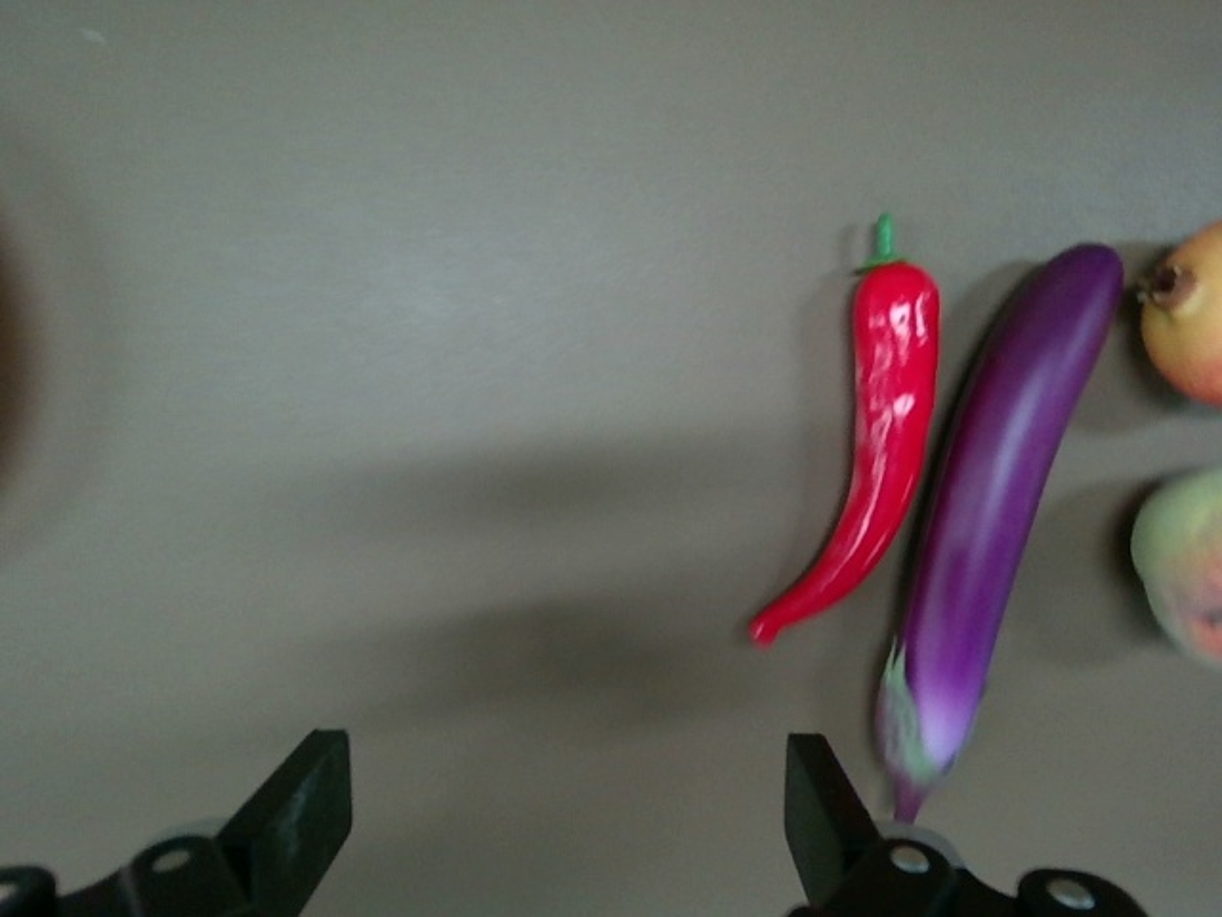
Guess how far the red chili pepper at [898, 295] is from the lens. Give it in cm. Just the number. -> 27.6
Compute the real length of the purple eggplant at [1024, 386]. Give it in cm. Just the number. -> 22.3
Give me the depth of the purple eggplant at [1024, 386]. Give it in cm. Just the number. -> 27.5
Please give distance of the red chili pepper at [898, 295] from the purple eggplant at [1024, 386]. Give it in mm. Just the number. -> 58
